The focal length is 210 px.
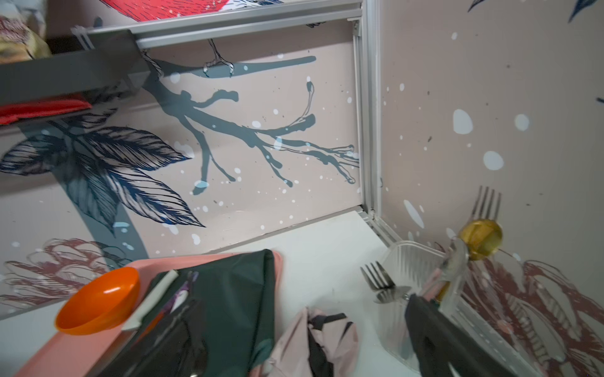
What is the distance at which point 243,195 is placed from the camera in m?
0.535

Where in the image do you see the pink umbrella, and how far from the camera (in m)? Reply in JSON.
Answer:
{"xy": [313, 332], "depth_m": 0.254}

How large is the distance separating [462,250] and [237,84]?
1.513 feet

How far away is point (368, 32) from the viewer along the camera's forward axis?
0.423 m

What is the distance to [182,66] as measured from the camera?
410mm

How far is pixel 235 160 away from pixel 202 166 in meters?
0.075

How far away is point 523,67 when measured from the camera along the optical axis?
21.3 centimetres

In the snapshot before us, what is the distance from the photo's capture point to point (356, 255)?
1.401 feet

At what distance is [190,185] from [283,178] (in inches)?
8.72

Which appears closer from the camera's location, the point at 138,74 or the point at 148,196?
the point at 138,74

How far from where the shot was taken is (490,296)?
0.312 metres

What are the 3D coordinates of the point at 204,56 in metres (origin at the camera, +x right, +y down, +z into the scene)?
(-0.192, -0.237, 0.413)

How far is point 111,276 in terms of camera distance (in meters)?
0.403

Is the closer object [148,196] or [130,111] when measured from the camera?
[130,111]

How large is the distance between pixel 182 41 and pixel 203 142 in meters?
0.181

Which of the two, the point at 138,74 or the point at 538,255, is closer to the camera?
the point at 538,255

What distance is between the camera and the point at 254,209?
551 mm

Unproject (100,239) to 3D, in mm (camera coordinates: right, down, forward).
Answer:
(-463, 114, 482)
